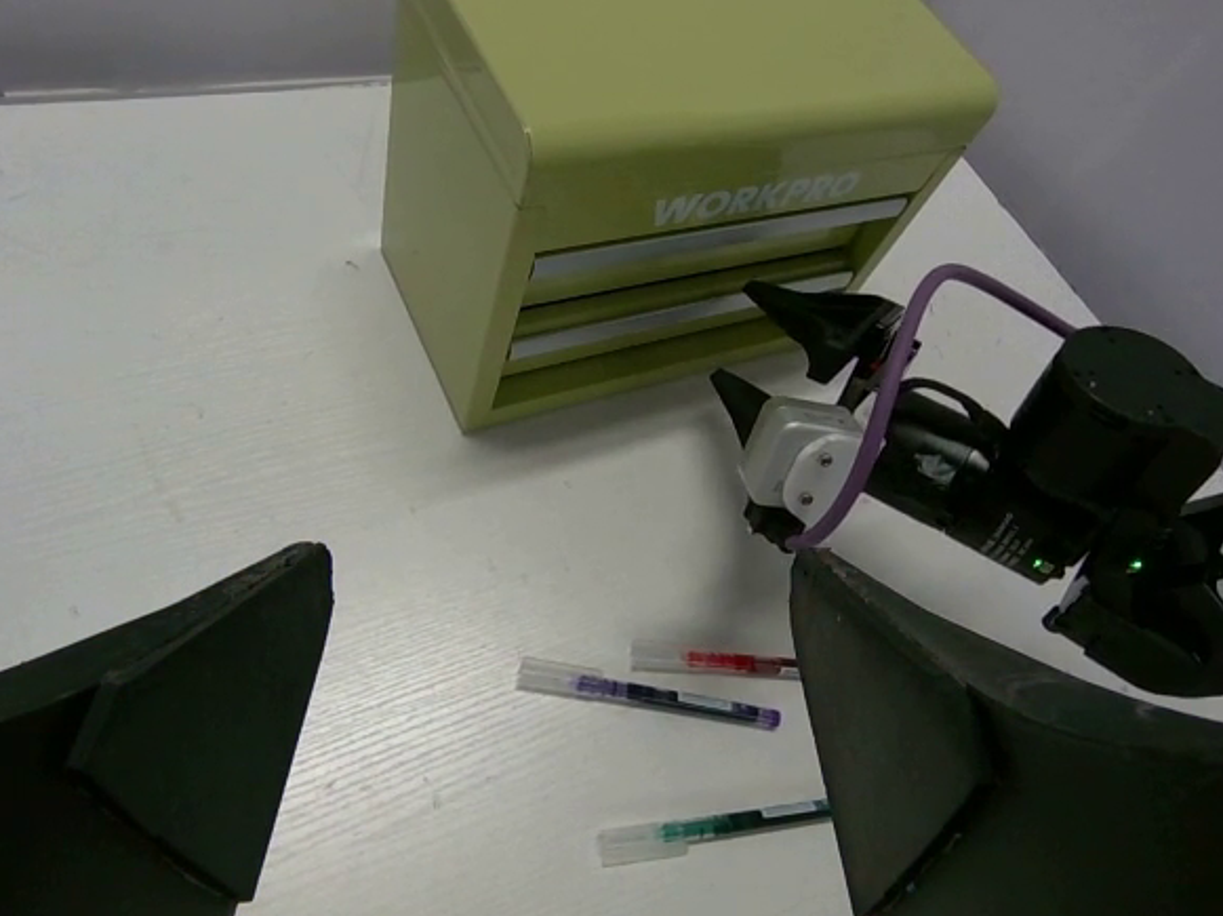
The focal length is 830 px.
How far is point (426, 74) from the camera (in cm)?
39.0
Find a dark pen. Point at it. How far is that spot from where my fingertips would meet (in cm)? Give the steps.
Where the fingertips would meet: pixel (556, 564), depth ≈ 14.9 cm
Dark pen: pixel (649, 691), depth ≈ 42.7 cm
Forward = object depth − fingertip depth = 42.7 − 14.9 = 27.8 cm
Right of the fingertips ≈ 3.8 cm
Down from the fingertips ≈ 9.7 cm
Straight-line distance = √(forward² + right² + down²) = √(27.8² + 3.8² + 9.7²) = 29.7 cm
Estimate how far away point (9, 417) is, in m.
0.420
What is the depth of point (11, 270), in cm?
46.2
